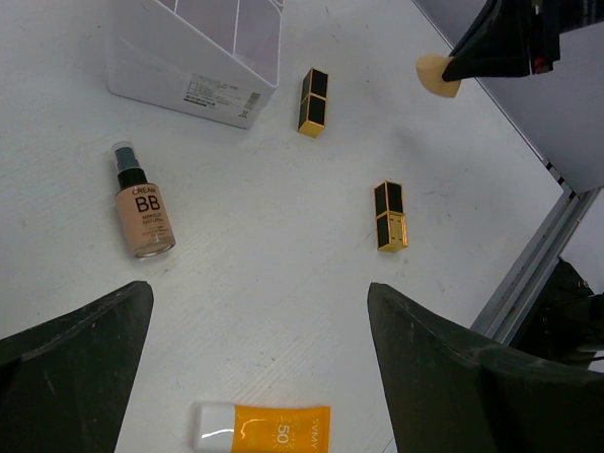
Q1. Is the right half of the image free of the white box at [202, 58]?
A1. yes

Q2. To come at the beige bottle at [141, 208] from its side facing the gripper, should you approach it from its right or left, in the camera's view?
A2. right

